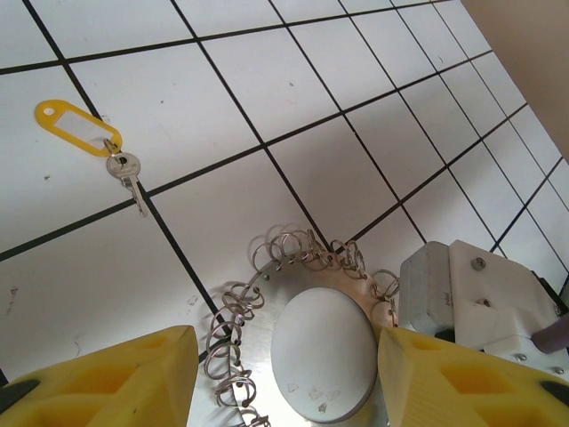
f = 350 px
Given the yellow tag at column 78, row 126 and the spot at column 303, row 60, return the one farther from the camera.
Answer:
The spot at column 303, row 60
Checking: how far is the white dome at column 324, row 356 from my camera right now?
Answer:
0.239 metres
Tell me how far into the scene the spot at column 118, row 148 sits, measured from the camera.
Answer:
0.217 metres
Which is nearer to the camera, would you say: the spot at column 47, row 149 or the spot at column 270, row 150?
Answer:
The spot at column 47, row 149
